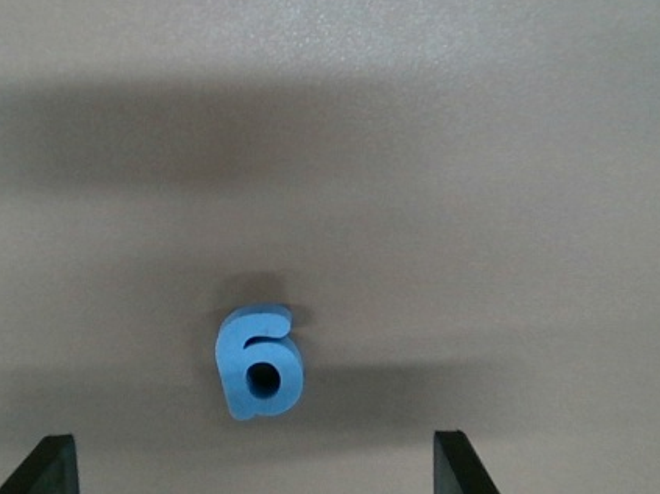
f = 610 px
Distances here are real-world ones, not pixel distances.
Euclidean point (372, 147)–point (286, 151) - 0.024 m
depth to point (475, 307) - 0.182 m
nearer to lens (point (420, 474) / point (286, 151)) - point (286, 151)
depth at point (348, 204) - 0.170 m
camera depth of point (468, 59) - 0.162 m
